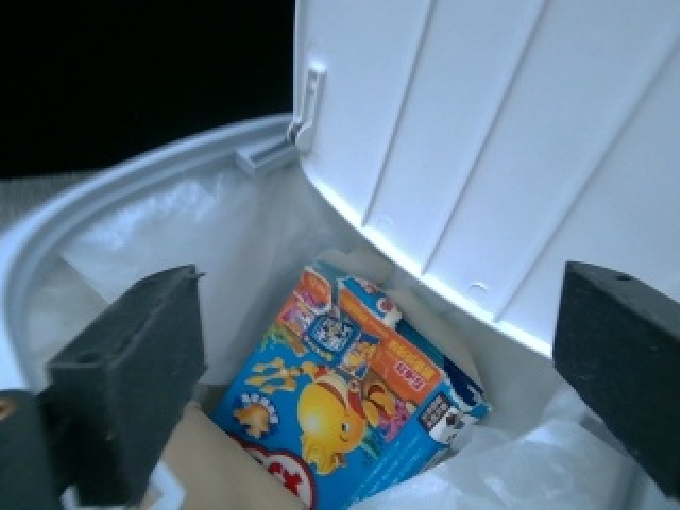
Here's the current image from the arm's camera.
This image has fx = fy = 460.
Would you say the spot at (49, 264) or the colourful carton at (347, 398) is farther from the camera? colourful carton at (347, 398)
Estimate the camera's range to the spot at (661, 24). (Unit: cm) Leave out the unit. 10.8
Checking: how far is the spot at (319, 22) from my camera right now? (Unit: cm) Leave out the unit. 17.2
Quick one: depth of the spot at (519, 455)? (Unit: cm) Leave out the unit. 13.6
What's the camera's distance to the spot at (651, 192)? (Unit: cm) Leave out the unit. 12.3
